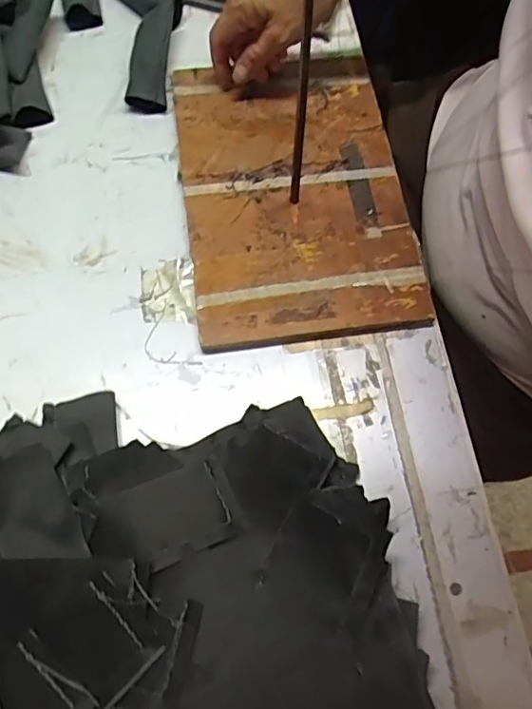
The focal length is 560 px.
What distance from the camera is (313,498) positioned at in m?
0.337

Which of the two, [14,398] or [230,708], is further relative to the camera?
[14,398]

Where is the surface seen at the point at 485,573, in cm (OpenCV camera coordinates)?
(14.3, 14.2, 36.6)

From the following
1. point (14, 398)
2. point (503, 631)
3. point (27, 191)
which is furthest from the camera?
point (27, 191)

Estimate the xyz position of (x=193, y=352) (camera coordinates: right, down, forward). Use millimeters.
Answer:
(-54, -2, 421)

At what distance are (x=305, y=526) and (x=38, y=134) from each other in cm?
39.6

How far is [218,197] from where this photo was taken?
45.6cm

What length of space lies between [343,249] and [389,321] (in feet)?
0.229

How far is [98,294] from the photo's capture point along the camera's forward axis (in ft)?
1.425

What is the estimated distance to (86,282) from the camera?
439mm

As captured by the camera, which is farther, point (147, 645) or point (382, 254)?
point (382, 254)

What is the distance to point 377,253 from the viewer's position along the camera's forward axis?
443mm

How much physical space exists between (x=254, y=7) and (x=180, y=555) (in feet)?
1.296

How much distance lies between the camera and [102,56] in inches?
20.58

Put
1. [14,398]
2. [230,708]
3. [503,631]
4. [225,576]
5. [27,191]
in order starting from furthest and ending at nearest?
[27,191] → [14,398] → [503,631] → [225,576] → [230,708]

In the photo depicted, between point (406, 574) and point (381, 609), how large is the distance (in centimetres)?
5.4

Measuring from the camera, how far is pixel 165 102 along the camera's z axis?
1.622 ft

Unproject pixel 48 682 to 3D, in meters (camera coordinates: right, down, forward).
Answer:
(-0.110, 0.167, 0.285)

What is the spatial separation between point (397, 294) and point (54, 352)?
260 millimetres

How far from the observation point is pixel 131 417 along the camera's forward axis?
39.5 cm

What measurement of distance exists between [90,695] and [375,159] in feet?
1.406

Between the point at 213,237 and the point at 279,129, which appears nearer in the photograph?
the point at 213,237

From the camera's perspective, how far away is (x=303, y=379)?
0.414m
